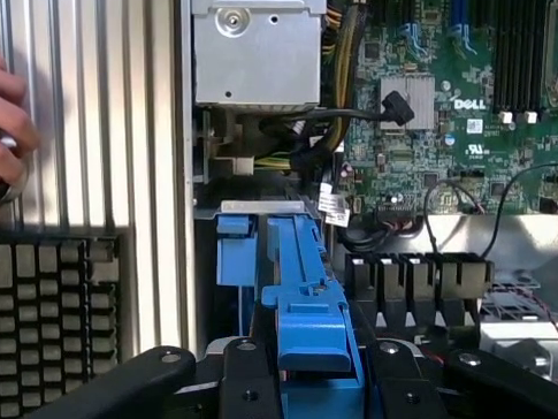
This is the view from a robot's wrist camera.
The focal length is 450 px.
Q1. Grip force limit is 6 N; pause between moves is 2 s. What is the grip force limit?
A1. 6 N

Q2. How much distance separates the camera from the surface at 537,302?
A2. approximately 14.1 inches

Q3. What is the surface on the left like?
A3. It is a pale, shiny surface with long parallel ridges.

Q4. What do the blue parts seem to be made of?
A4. They seem to be made of plastic.

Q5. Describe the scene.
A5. The view looks down into an open computer with a green circuit board, bundled cables and a metal box at the top. Bright blue parts sit in the middle, near the black gripper fingers at the bottom. Part of a hand is visible at the left edge, above a dark grid of grey keys.

